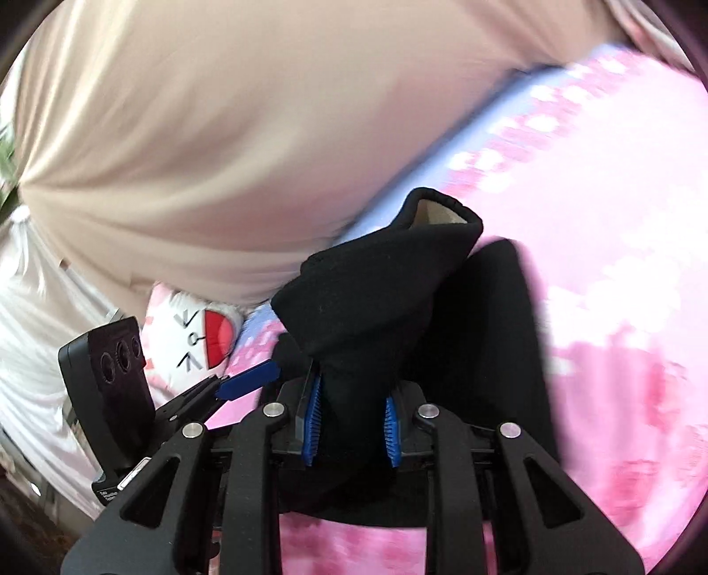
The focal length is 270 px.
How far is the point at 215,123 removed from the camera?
0.31 metres

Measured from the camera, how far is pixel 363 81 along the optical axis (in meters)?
0.28

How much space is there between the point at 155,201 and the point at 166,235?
10.8 centimetres

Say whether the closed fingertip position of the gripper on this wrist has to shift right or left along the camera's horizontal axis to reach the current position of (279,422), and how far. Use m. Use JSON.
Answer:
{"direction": "left", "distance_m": 0.022}

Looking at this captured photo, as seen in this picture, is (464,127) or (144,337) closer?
(464,127)

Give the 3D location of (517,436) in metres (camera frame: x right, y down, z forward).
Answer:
(0.047, 0.042, 0.059)

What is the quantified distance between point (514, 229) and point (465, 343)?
0.13 meters

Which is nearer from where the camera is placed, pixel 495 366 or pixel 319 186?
pixel 495 366

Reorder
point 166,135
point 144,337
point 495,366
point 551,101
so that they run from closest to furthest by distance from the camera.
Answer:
point 495,366, point 551,101, point 166,135, point 144,337

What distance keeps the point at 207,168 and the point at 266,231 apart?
0.561 ft

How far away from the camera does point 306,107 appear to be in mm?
304

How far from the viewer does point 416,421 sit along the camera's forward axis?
7.2 cm

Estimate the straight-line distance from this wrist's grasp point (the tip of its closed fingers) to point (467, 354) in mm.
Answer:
65

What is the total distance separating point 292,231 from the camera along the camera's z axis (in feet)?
1.65

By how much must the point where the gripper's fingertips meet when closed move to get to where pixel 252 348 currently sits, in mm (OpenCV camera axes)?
(-254, 114, 517)

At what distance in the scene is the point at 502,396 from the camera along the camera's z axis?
4.51 inches

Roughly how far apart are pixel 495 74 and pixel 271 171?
1.237 feet

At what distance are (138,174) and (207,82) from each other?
229 millimetres

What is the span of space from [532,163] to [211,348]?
0.88 metres

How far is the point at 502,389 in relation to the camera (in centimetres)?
11.7

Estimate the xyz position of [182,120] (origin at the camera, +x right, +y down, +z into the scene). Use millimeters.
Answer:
(-255, -252, 292)

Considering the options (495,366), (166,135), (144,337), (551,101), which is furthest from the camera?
(144,337)

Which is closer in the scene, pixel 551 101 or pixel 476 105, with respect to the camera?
pixel 551 101

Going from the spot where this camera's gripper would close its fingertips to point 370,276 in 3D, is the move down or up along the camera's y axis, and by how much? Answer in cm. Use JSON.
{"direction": "up", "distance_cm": 4.0}

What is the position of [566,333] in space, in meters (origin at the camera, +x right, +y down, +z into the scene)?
(0.139, 0.029, 0.136)

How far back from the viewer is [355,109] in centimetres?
30.8

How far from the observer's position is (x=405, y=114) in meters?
0.32
